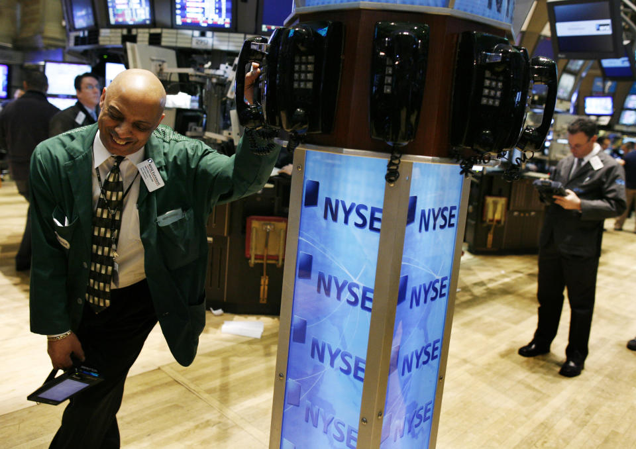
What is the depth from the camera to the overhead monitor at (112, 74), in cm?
596.1
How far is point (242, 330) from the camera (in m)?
4.000
